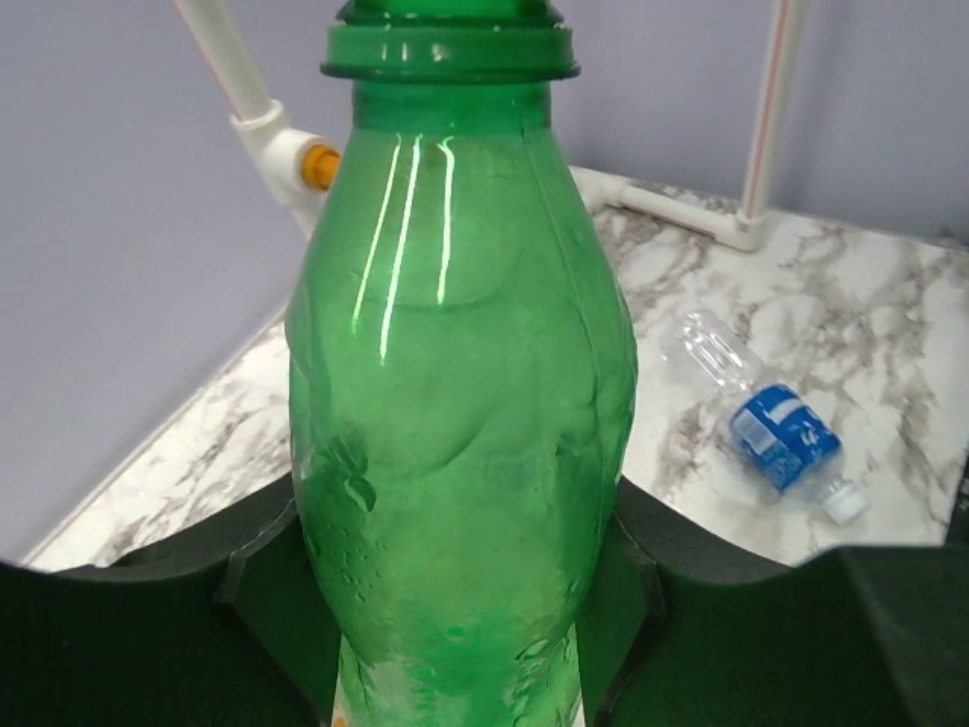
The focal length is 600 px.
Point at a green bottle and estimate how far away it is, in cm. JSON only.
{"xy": [459, 332], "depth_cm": 7.1}
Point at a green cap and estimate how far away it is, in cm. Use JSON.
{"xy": [418, 41], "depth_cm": 6.1}
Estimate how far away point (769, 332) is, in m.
0.597
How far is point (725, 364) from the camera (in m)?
0.580
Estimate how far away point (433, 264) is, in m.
0.070
